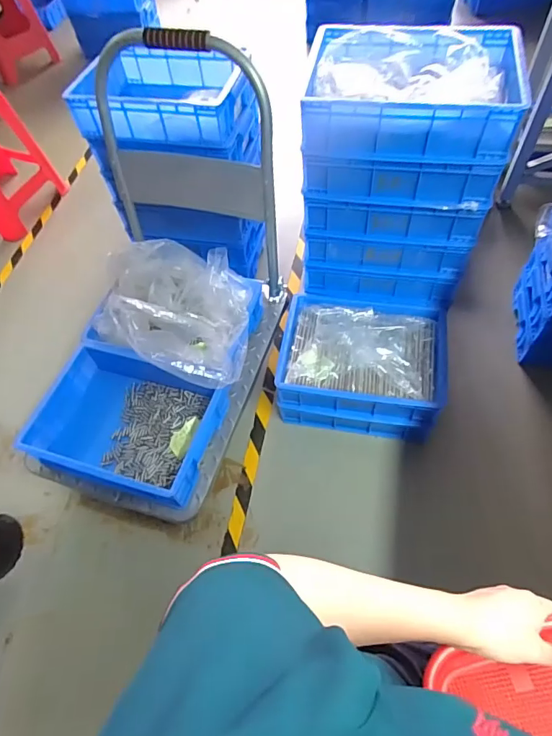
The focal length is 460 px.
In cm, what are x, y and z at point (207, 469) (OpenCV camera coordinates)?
(-16.0, 23.7, 107.2)

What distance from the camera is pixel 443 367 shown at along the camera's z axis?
111.7 centimetres

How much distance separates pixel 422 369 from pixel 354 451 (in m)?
0.272

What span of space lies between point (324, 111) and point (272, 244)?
1.253 feet

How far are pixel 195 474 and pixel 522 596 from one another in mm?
756

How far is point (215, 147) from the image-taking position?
112.2 centimetres

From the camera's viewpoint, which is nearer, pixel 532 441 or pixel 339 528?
pixel 339 528

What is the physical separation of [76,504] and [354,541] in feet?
2.354

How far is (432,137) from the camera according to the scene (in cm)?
85.1

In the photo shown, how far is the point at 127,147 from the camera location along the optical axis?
1.139 meters

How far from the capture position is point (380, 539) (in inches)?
43.09

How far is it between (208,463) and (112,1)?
2.399 m

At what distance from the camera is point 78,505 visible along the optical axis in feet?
3.942

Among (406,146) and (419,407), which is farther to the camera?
(419,407)

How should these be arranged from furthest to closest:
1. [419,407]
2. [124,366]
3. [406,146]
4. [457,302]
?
[457,302] > [124,366] > [419,407] > [406,146]

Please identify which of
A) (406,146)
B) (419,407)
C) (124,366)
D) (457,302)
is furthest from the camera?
(457,302)

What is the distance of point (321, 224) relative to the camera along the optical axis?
1078mm

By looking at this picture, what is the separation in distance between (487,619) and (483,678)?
0.118 m

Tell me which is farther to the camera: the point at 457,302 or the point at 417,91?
the point at 457,302

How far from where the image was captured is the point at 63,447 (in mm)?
1111

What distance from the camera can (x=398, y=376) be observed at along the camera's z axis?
1.122m

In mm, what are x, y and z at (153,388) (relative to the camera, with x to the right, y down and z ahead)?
(-319, 53, 1193)

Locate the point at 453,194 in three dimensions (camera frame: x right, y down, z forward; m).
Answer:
(0.364, -0.355, 0.942)
